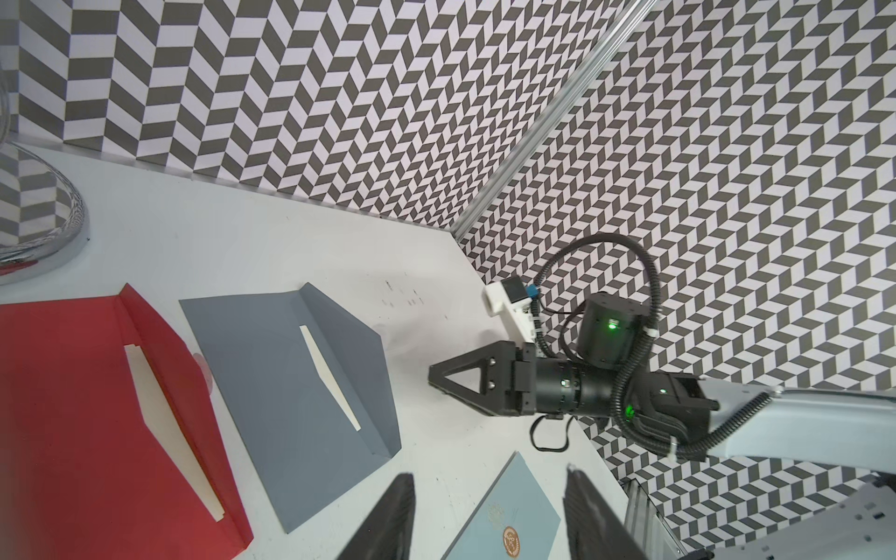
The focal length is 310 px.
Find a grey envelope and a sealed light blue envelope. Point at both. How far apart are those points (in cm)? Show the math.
Grey envelope: at (290, 388), depth: about 32.1 cm
Sealed light blue envelope: at (509, 514), depth: about 40.9 cm
Offset across the image: about 29.2 cm
Depth offset = 40.9 - 32.1 = 8.8 cm
Total distance = sqrt(offset across the image^2 + depth offset^2) = sqrt(29.2^2 + 8.8^2) = 30.5 cm
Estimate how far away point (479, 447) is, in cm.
44.6
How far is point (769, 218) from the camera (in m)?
0.552
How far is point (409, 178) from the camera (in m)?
0.632
